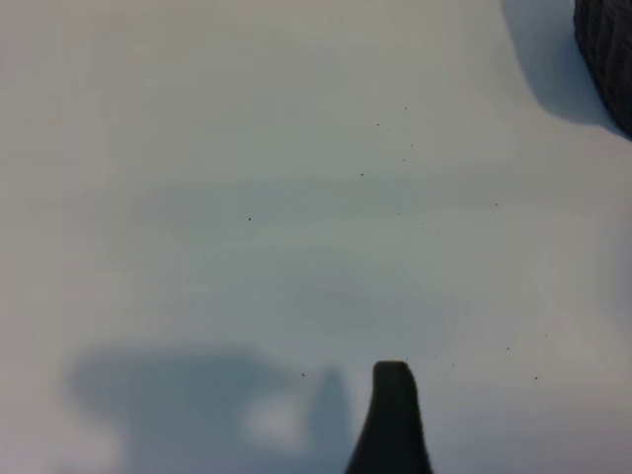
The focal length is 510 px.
Distance (the point at x=420, y=326, the point at x=30, y=403) (millimeters):
238
the point at x=115, y=80 depth estimate (millimeters):
428
the point at x=499, y=189 camera range (millimeters):
377
